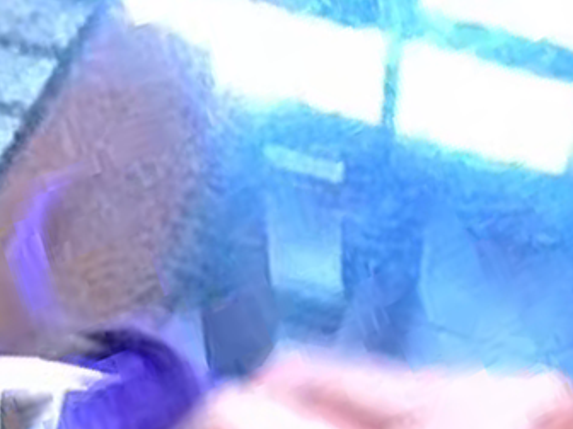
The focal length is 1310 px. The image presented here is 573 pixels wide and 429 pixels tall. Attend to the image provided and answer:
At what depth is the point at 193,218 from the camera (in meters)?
0.39

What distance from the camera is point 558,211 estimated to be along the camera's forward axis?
380 mm

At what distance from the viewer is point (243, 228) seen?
0.39 m

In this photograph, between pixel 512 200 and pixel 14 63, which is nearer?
pixel 512 200

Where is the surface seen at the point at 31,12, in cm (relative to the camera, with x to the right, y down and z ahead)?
(-8.4, -6.7, 44.0)

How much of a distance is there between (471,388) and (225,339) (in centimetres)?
13.6

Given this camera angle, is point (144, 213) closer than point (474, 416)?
No

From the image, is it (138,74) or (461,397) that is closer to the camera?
(461,397)

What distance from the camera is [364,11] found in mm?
433

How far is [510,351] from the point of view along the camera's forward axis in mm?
363

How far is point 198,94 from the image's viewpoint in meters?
0.41

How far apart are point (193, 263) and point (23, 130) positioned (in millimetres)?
73

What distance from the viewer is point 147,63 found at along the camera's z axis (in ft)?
1.38

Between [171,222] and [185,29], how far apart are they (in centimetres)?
7.3

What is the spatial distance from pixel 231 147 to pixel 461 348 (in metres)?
0.10

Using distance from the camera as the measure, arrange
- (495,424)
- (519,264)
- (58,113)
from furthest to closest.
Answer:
(58,113)
(519,264)
(495,424)

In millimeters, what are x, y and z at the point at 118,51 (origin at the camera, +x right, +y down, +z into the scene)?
(-54, -52, 424)

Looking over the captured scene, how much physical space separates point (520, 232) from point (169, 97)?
0.12 meters

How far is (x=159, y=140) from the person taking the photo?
0.40 metres

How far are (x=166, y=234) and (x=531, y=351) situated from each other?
11.1 centimetres

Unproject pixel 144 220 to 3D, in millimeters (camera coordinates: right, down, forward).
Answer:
(-42, 2, 391)

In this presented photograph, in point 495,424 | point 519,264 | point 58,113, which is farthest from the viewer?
point 58,113

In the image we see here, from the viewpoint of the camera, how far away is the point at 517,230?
0.38 metres
